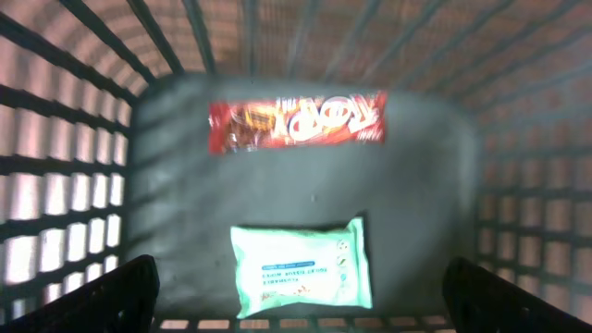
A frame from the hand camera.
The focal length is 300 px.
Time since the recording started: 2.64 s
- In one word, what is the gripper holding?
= Nothing
- Please tell me the depth of the mint-green pack at [301, 268] as seen from the camera. I need it in millimetres.
= 281
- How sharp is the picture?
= Soft and blurry
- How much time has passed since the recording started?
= 2.64 s
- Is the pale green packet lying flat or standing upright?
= The pale green packet is lying flat.
